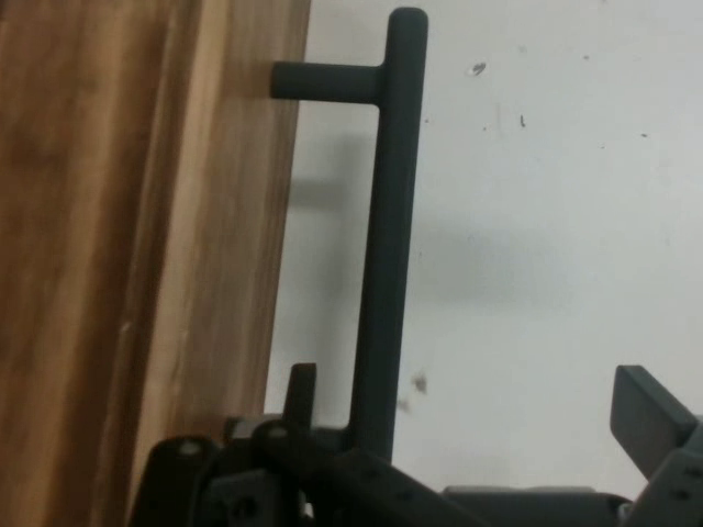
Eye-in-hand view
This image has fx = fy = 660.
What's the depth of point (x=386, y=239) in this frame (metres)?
approx. 0.239 m
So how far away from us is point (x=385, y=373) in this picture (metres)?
approx. 0.231 m
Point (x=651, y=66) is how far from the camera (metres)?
approx. 0.310 m
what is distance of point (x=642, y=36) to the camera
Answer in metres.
approx. 0.313 m
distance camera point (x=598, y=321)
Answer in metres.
approx. 0.291 m
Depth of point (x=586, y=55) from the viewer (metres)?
approx. 0.315 m
